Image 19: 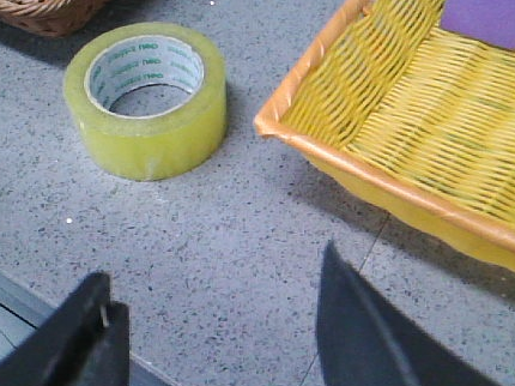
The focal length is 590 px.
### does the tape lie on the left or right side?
left

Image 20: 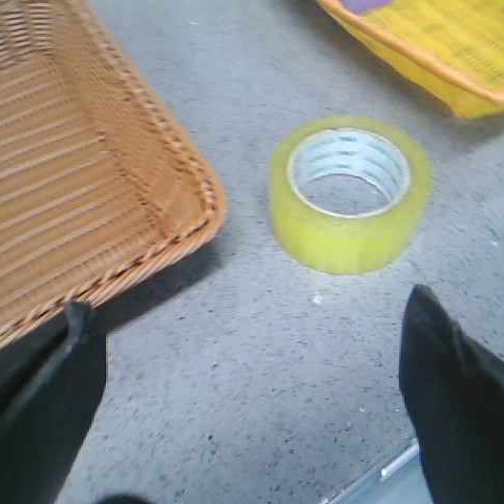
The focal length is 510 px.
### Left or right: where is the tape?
right

